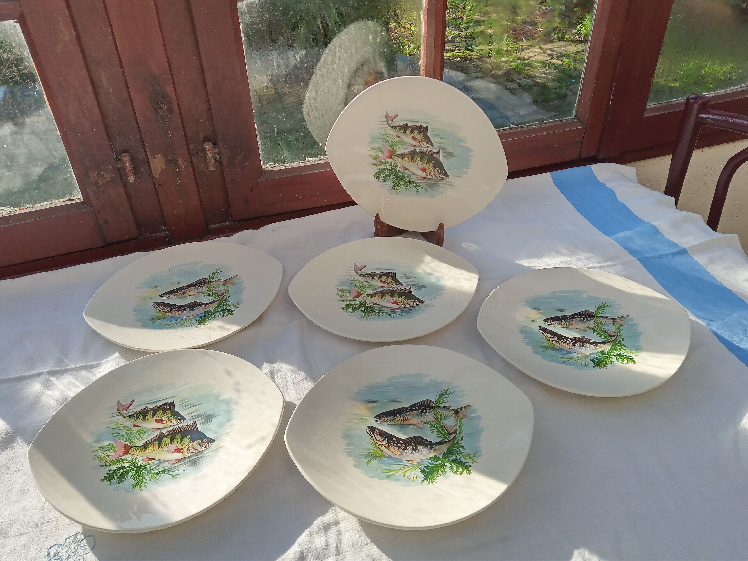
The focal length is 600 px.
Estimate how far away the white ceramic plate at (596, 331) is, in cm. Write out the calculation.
Opposite edges: (486, 298), (681, 362)
Actual size ≈ 24.2 cm
Size in the image = √((681 − 486)² + (362 − 298)²) = 205 px
Distance = focal length × actual size / size in the image = 600 × 24.2 / 205 = 70.8 cm
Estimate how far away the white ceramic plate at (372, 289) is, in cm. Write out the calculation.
Opposite edges: (288, 289), (475, 289)
Actual size ≈ 24.2 cm
Size in the image = 475 − 288 = 187 px
Distance = focal length × actual size / size in the image = 600 × 24.2 / 187 = 77.6 cm
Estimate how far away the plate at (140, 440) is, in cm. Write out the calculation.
Opposite edges: (33, 440), (272, 440)
Actual size ≈ 23.9 cm
Size in the image = 272 − 33 = 239 px
Distance = focal length × actual size / size in the image = 600 × 23.9 / 239 = 60.0 cm
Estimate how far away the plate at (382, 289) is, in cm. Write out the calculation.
Opposite edges: (288, 286), (476, 286)
Actual size ≈ 24.3 cm
Size in the image = 476 − 288 = 188 px
Distance = focal length × actual size / size in the image = 600 × 24.3 / 188 = 77.6 cm
